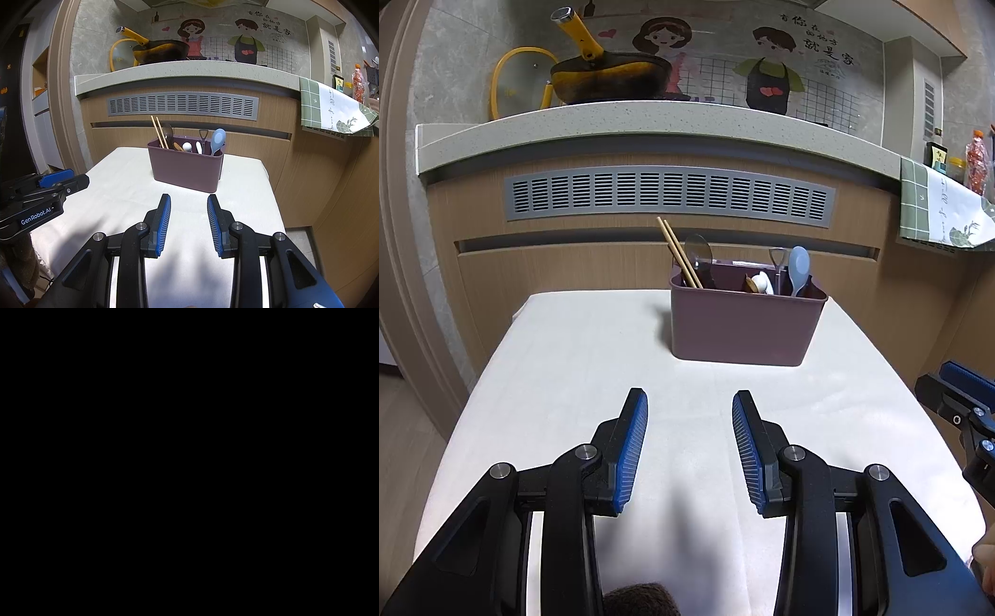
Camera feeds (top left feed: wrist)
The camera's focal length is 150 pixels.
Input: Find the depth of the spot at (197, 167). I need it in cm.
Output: It's roughly 32.7 centimeters from the lens.
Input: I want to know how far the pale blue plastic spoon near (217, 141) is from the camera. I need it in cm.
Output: Close to 34.3 centimeters.
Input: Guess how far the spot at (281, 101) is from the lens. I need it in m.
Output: Roughly 0.390 meters from the viewpoint.
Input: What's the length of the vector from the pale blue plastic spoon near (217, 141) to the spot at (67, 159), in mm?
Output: I'd say 745 millimeters.
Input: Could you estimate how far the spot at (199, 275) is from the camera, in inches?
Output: Depth: 7.0 inches.
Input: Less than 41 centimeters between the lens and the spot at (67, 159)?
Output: No.
